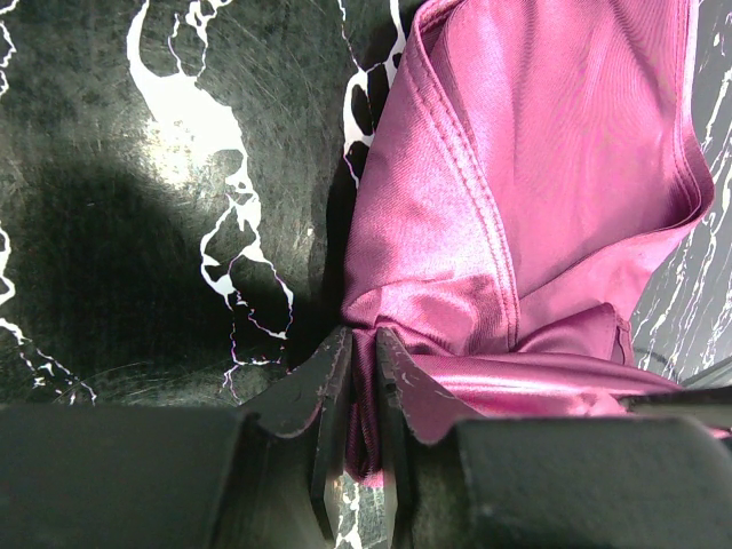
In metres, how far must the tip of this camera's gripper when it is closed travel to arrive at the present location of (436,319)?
0.029

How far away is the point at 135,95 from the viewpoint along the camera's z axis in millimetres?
96

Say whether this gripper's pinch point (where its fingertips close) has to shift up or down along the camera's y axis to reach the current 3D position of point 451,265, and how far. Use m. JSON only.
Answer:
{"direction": "up", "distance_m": 0.024}

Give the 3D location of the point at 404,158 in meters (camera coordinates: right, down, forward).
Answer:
(0.010, -0.034, 0.127)

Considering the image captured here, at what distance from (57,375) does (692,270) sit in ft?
1.328

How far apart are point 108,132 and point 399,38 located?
84mm

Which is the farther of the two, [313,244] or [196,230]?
[313,244]

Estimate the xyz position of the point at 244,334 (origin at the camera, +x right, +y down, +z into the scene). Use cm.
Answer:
(-3.6, 1.6, 13.0)

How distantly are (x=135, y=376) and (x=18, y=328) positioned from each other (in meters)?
0.028

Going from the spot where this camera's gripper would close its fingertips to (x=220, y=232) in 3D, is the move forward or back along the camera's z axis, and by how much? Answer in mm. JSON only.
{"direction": "back", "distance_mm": 33}

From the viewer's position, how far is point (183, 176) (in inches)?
4.21

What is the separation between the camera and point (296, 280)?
0.443 feet

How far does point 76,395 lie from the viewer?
10.8cm

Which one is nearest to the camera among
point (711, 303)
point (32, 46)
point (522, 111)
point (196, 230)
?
point (32, 46)

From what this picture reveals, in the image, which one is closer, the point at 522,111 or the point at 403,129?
the point at 403,129

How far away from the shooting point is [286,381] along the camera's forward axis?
0.309 feet

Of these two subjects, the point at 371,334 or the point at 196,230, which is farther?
the point at 371,334

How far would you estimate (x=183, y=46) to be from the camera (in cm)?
9.8

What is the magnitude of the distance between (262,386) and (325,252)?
0.046 meters

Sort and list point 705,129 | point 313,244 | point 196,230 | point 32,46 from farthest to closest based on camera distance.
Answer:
point 705,129 > point 313,244 > point 196,230 > point 32,46

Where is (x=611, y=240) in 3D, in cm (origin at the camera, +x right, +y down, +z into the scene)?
(13.0, -2.0, 23.5)

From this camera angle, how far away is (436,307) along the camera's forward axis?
0.159 meters

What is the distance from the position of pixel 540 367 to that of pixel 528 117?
0.104 meters

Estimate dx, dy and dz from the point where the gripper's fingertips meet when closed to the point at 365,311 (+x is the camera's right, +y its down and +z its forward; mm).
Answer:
(1, -9, -11)

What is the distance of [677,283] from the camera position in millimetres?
333

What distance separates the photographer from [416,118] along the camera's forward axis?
124 mm
